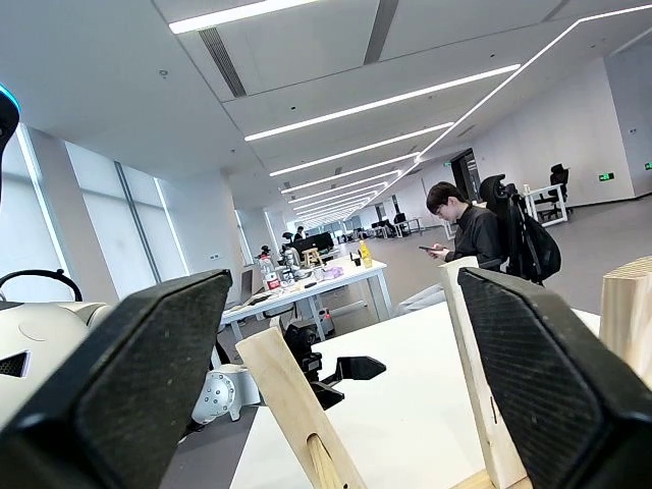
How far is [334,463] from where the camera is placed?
29.7cm

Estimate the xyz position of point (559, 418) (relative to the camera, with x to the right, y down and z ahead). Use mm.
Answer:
(43, 31, 61)

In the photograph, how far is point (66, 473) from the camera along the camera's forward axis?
0.167ft

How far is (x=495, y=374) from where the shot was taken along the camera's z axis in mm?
83

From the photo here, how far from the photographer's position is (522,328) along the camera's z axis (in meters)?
0.068

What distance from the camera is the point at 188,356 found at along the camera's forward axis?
78 mm

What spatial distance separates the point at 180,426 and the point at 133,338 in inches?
1.15

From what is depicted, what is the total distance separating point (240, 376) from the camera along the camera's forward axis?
376mm

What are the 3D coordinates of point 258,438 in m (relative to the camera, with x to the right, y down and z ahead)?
(-0.145, 0.321, 0.556)

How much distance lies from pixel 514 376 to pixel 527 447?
0.63 inches

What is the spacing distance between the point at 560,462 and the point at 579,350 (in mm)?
23

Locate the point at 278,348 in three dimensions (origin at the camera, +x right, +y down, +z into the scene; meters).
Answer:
(-0.059, 0.087, 0.301)

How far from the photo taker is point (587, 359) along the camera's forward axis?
56 mm

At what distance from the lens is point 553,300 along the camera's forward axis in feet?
0.219

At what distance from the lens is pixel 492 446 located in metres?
0.285

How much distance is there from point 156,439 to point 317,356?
342 mm

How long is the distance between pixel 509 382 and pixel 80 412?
88 millimetres

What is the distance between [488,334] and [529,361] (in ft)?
0.054
